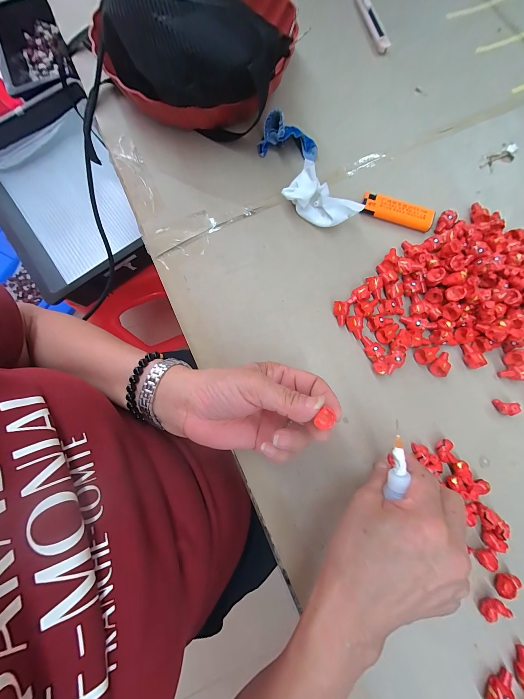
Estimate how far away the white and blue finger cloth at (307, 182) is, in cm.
30.2
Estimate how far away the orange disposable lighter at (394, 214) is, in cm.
30.3
